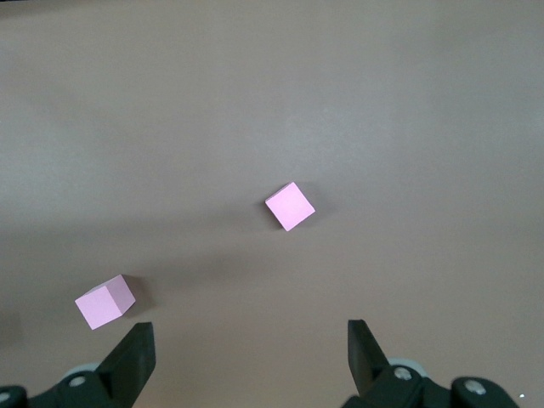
Question: Range to the spot at column 298, row 260? (Unit: centimetres)
Answer: About 62.2 cm.

Question: Q: distance between the spot at column 298, row 260 and the spot at column 473, row 268? (Unit: centimetres)
Answer: About 33.7 cm.

Question: 20 cm — is the spot at column 321, row 180 closer than that to the camera? Reply YES or NO.
Answer: NO.

Question: Give me the range from the camera to the spot at column 242, row 103. (Unit: centimetres)
Answer: About 58.7 cm.

Question: i need the depth for the spot at column 431, row 164
(Unit: centimetres)
Answer: About 60.5 cm.

